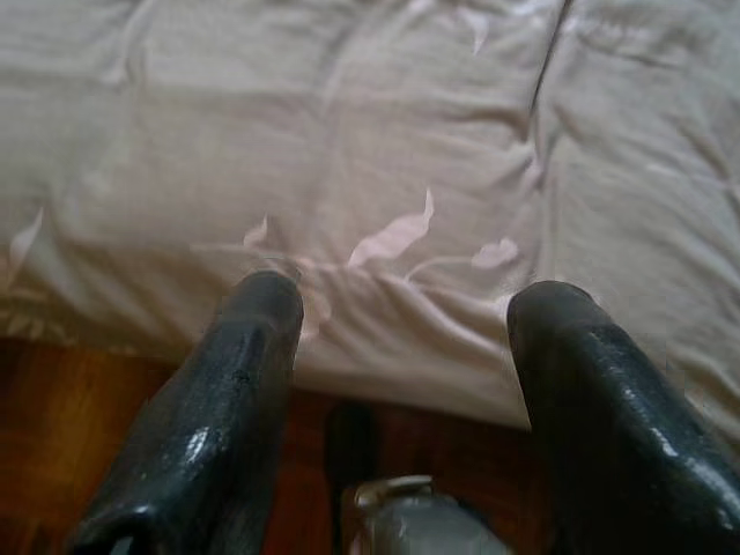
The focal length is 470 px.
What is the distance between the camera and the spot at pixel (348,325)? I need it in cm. 28.5 cm
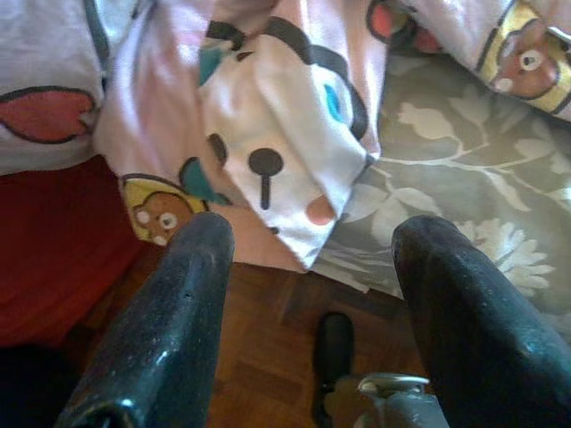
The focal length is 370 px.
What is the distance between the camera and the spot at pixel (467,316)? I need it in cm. 6.4 cm
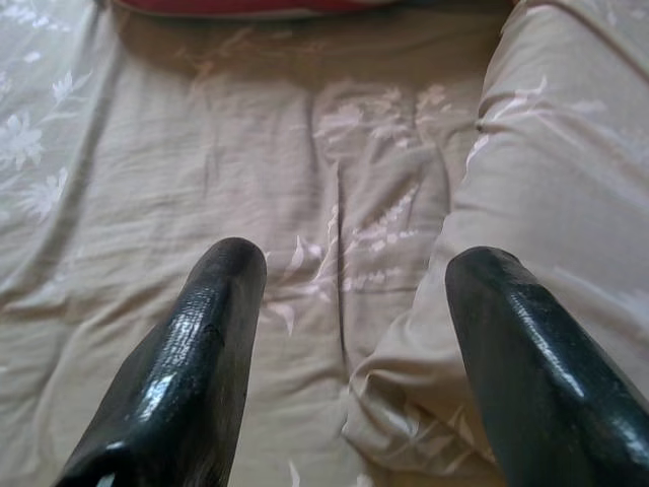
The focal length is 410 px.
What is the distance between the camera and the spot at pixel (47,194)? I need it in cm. 45.3 cm
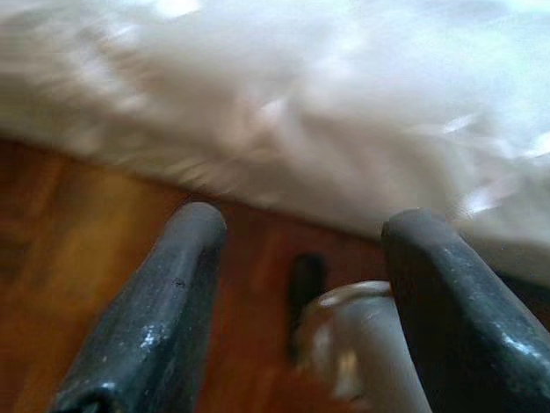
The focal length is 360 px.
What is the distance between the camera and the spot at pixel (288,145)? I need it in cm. 26.8 cm
